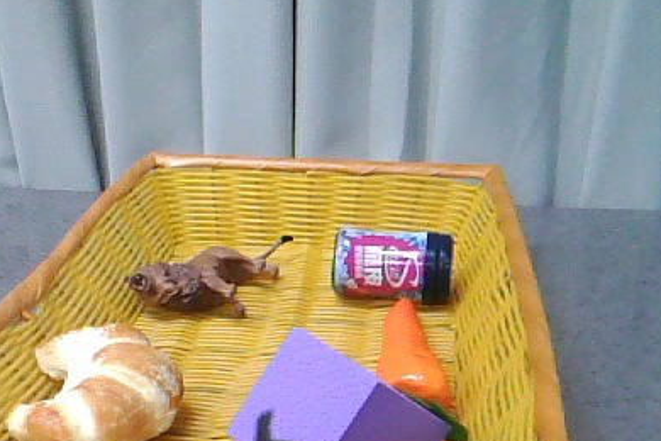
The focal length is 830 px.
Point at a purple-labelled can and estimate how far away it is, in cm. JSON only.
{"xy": [377, 262], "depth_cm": 55.5}
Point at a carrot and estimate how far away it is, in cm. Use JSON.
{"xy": [411, 367], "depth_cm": 43.4}
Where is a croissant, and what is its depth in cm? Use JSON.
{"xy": [121, 397], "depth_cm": 40.9}
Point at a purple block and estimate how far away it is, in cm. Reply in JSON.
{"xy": [358, 431], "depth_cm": 34.2}
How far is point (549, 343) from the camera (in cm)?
40.8
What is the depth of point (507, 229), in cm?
53.0
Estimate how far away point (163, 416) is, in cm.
42.3
